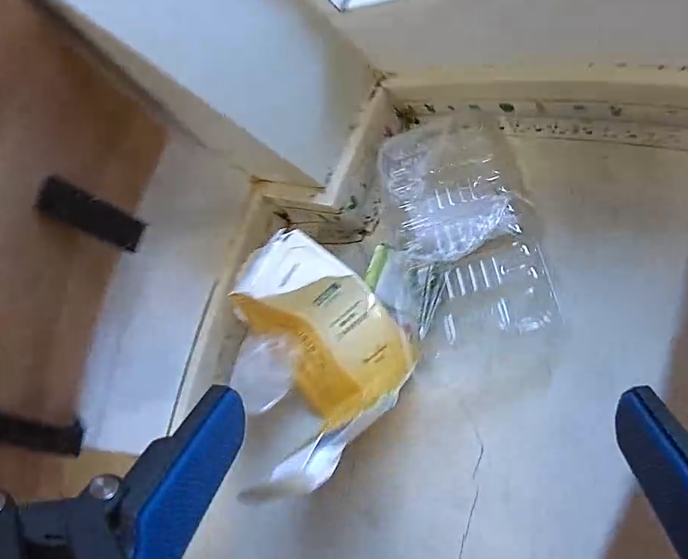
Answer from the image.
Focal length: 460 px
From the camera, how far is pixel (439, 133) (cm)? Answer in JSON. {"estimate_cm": 28.7}
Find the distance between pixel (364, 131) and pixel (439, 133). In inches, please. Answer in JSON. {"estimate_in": 2.3}
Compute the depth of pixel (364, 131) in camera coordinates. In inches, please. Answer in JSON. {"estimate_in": 12.6}
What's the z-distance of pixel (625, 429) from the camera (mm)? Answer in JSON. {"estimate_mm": 95}
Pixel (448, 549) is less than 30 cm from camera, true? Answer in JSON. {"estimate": true}
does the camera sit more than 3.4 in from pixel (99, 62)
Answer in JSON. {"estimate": true}
